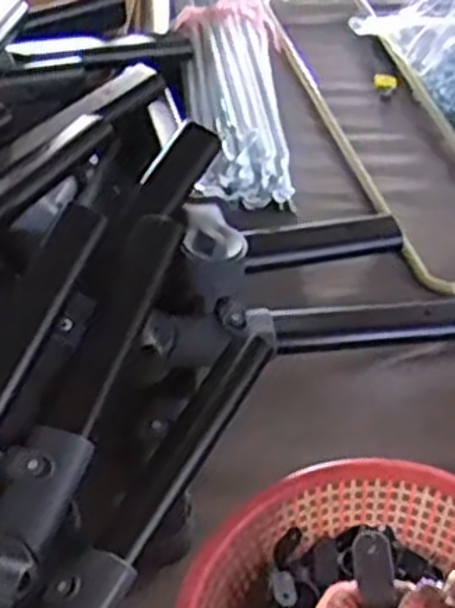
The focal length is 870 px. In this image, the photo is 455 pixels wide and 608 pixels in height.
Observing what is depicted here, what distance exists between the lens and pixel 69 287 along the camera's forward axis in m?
0.823

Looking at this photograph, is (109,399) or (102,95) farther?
(102,95)

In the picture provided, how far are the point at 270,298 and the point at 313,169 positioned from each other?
24.9 cm

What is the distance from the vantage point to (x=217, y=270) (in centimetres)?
87.7

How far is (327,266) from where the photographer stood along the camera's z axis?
39.62 inches

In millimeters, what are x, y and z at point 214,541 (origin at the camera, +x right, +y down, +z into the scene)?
(-11, 184, 666)

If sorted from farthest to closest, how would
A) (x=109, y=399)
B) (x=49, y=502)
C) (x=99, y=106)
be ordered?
(x=99, y=106)
(x=109, y=399)
(x=49, y=502)

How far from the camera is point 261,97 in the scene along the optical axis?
3.797ft

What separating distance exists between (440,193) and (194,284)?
391mm

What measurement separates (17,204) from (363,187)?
44.7 cm

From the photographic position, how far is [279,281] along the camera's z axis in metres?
0.988

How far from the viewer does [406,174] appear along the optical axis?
3.692 feet

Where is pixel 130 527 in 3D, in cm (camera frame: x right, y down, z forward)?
(-8.2, 18.7, 72.7)

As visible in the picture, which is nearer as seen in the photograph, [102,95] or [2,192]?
[2,192]

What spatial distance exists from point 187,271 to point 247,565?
11.91 inches

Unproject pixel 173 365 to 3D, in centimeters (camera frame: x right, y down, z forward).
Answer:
(-5.1, 6.0, 85.7)

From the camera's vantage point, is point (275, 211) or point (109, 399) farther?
point (275, 211)

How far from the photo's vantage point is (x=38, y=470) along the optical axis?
28.38 inches

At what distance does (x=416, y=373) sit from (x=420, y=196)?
29.0cm

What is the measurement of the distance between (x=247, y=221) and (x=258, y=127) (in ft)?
0.365

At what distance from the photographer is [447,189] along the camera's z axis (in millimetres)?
1104

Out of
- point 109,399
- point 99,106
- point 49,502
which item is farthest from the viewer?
point 99,106

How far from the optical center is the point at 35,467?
0.723m
